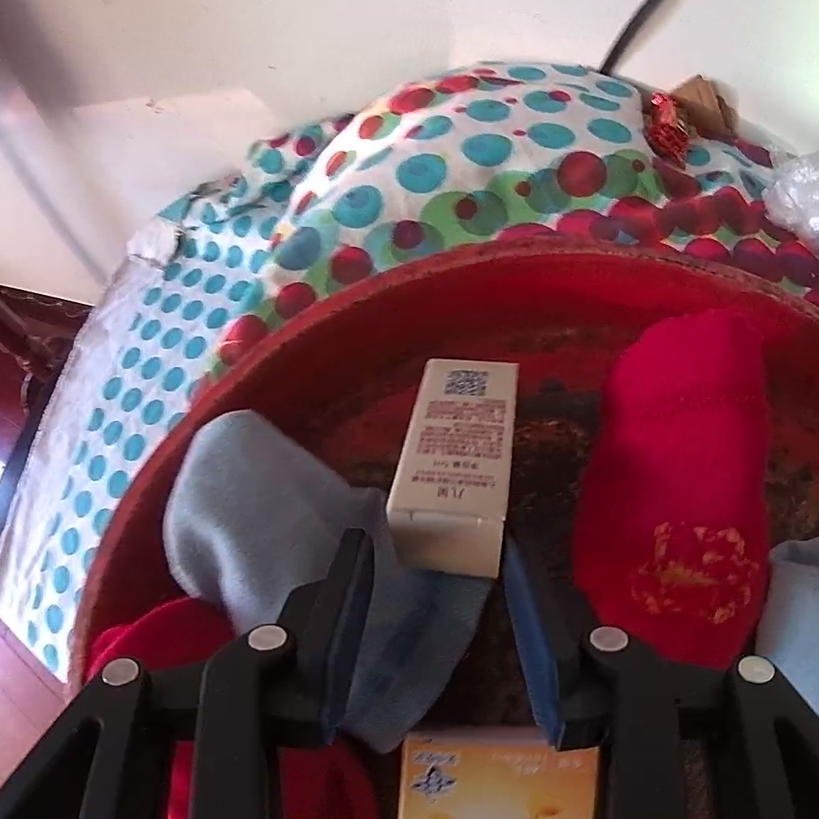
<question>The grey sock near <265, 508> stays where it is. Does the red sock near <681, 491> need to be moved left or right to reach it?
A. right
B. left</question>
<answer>B</answer>
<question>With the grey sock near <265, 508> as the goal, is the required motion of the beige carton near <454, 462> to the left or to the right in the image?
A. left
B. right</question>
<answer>A</answer>
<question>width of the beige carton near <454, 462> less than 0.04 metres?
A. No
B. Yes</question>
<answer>B</answer>
